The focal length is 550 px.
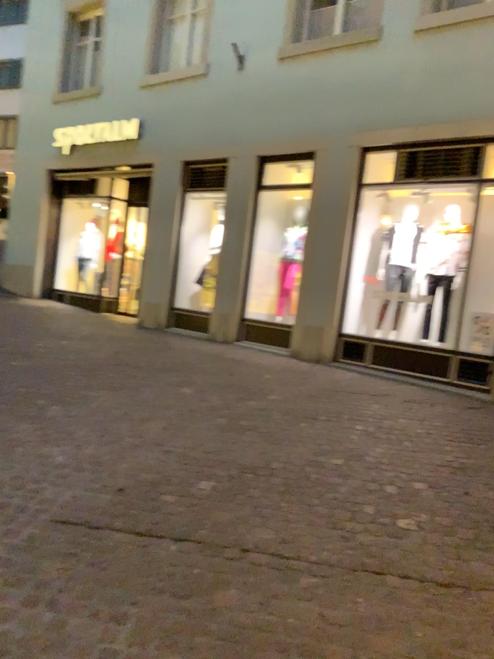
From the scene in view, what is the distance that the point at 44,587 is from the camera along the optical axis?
2.20 meters

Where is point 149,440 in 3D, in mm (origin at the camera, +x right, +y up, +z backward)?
(-665, -810, -3785)

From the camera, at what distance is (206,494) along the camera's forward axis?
10.1ft

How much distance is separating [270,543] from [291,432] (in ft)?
5.03

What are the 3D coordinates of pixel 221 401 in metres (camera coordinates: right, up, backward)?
(-0.22, -0.70, -4.83)

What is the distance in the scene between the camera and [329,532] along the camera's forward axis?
2.79m

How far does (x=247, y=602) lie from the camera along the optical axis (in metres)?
2.20

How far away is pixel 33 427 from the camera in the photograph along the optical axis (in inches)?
150

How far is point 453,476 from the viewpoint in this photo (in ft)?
11.6

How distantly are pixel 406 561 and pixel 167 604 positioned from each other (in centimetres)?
115

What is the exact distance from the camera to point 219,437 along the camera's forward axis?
395 centimetres

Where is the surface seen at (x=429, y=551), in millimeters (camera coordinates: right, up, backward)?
(895, -1114, -2686)

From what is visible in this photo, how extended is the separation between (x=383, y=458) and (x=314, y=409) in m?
1.08

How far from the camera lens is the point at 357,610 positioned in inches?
86.7

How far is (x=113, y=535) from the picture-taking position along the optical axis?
2.60m

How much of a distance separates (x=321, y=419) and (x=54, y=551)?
2525 mm

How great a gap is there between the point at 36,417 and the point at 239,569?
2.22m
